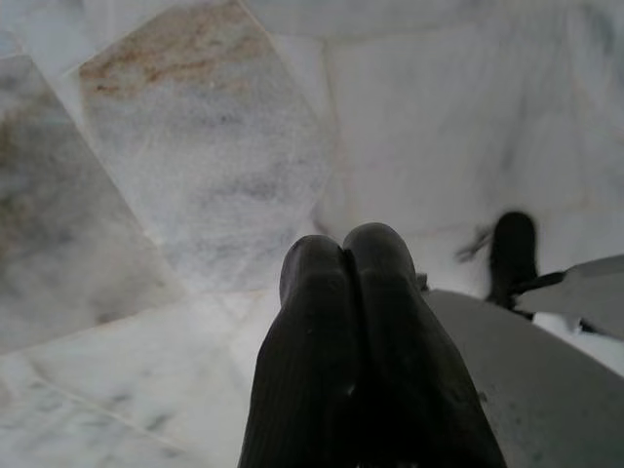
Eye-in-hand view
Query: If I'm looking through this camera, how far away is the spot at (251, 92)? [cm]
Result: 59.3
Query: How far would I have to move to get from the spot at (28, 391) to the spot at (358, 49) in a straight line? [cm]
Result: 73.8
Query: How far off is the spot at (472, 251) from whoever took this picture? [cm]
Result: 62.4
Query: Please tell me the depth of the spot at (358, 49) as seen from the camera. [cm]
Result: 59.2
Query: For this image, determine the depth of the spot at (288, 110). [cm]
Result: 59.6
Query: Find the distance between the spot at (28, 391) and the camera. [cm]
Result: 61.8
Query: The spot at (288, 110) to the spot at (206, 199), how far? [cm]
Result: 18.4
